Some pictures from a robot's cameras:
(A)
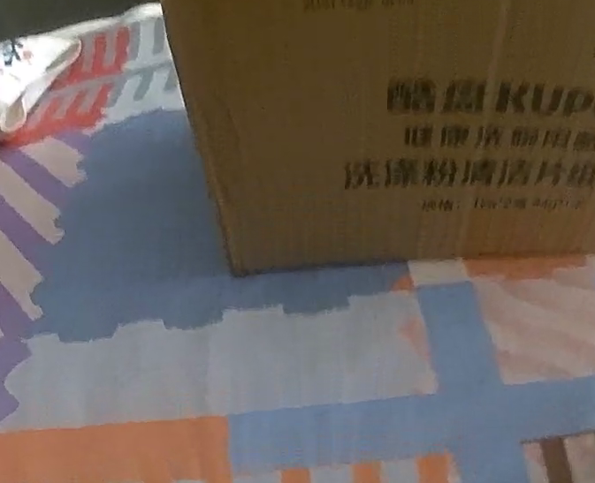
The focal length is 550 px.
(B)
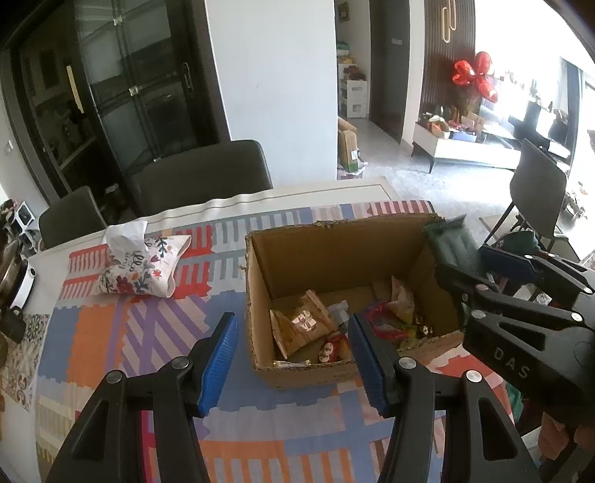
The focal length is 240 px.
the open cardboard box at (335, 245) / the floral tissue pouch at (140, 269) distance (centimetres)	33.0
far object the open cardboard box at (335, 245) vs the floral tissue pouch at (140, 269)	floral tissue pouch
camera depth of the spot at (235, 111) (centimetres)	107.6
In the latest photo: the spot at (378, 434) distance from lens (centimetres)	21.4
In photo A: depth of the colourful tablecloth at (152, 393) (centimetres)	20.4
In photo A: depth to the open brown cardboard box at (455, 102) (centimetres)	17.7
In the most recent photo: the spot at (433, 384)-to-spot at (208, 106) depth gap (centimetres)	101.8
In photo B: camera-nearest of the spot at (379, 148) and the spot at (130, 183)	spot at (130, 183)
